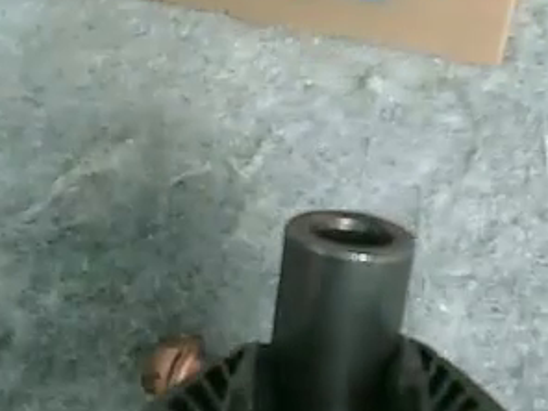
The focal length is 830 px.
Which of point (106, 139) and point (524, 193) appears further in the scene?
point (106, 139)

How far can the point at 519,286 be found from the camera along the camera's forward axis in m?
0.217

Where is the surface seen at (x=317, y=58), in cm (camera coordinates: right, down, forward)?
(1.3, -4.5, 25.3)

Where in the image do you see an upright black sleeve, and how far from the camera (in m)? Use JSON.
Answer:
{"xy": [343, 302], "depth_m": 0.119}

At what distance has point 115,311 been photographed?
233 millimetres

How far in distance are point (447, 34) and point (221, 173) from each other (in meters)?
0.076

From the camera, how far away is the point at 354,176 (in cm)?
23.6

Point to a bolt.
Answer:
[176, 365]

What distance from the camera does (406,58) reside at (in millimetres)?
248

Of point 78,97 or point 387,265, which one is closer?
point 387,265

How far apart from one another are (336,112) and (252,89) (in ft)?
0.087

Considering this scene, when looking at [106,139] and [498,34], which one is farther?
[106,139]

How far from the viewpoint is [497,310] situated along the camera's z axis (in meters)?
0.215

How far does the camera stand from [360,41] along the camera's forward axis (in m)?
0.251

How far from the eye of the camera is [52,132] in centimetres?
25.7

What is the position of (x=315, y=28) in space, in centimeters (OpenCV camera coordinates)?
(1.3, -5.3, 25.2)

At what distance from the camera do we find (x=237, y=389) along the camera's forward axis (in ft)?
0.378

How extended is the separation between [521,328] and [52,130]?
0.484 ft

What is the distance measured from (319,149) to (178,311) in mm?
61
